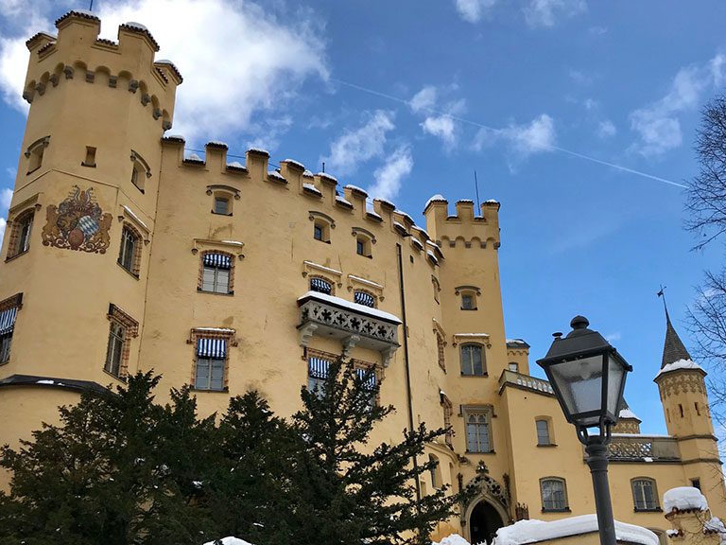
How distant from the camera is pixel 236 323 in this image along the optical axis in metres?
28.6

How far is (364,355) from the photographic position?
31458mm

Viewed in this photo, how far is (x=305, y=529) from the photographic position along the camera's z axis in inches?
521

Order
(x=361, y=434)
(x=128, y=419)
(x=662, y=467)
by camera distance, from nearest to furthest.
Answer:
(x=361, y=434), (x=128, y=419), (x=662, y=467)

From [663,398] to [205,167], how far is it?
81.4 feet

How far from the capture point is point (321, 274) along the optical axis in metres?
31.8

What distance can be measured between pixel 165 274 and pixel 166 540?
14.2 m

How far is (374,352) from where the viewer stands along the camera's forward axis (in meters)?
31.9

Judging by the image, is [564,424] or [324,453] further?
[564,424]

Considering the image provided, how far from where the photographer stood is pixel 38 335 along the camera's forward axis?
24141 millimetres

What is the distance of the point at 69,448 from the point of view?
18.0 meters

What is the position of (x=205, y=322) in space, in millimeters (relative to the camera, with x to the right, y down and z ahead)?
(-5370, 1697, 28272)

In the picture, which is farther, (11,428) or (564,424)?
(564,424)

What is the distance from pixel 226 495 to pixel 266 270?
15855 millimetres

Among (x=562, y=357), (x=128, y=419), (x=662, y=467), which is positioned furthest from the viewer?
(x=662, y=467)

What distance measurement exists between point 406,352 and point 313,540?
20.4 meters

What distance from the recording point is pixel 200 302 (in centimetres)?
2856

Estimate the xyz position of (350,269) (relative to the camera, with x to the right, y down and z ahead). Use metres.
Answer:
(-0.51, -0.13, 32.98)

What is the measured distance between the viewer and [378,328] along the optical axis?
3133 cm

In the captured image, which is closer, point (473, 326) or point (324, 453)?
point (324, 453)

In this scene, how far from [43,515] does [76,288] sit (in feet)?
31.9

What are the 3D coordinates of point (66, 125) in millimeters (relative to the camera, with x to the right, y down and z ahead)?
(-9810, -4871, 27597)

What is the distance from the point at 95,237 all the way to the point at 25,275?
2302mm
